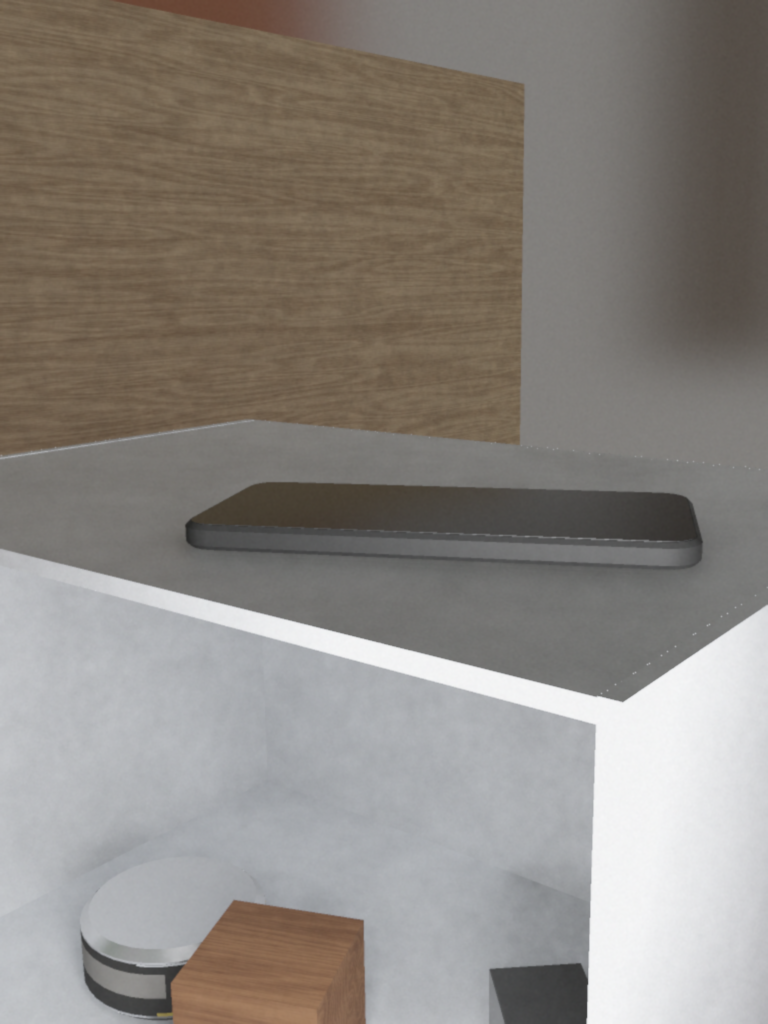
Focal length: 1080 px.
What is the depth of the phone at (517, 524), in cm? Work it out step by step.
Physical size ~ 15.7 cm
Edges: (203, 511), (699, 532)
Size in pixels = sqrt((699 - 203)**2 + (532 - 511)**2) = 496 px
Depth = focal length * physical size / size in pixels = 1080 * 15.7 / 496 = 34.2 cm
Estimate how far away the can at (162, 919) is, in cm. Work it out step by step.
Physical size ~ 8.4 cm
Edges: (97, 1000), (212, 858)
Size in pixels = sqrt((212 - 97)**2 + (1000 - 858)**2) = 183 px
Depth = focal length * physical size / size in pixels = 1080 * 8.4 / 183 = 49.6 cm
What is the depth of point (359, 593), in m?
0.289
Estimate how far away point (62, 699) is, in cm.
56.7
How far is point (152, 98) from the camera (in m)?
3.900
